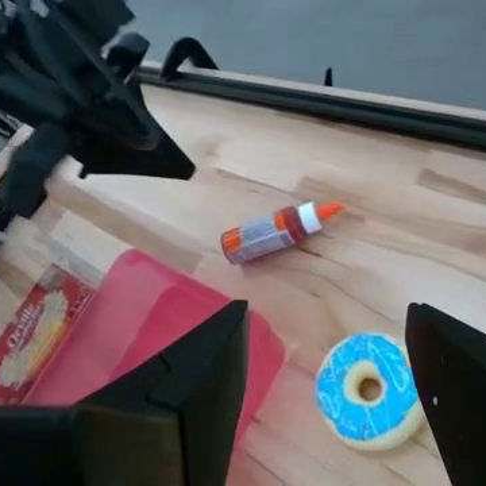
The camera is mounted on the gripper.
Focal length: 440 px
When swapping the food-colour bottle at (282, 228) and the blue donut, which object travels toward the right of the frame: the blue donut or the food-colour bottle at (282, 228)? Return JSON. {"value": "the food-colour bottle"}
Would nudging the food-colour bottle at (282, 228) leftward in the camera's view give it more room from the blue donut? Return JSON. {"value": "yes"}
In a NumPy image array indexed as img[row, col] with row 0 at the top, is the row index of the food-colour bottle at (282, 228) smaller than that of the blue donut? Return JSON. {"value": "yes"}
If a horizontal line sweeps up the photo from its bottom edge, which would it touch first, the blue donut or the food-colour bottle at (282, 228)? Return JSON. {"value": "the blue donut"}
